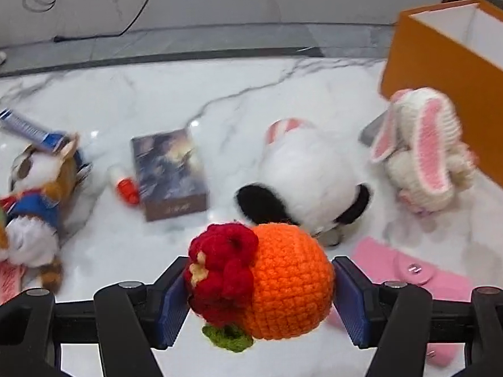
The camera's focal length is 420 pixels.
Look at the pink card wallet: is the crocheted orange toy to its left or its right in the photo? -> Left.
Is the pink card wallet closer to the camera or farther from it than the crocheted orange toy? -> Farther.
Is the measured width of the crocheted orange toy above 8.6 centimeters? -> No.
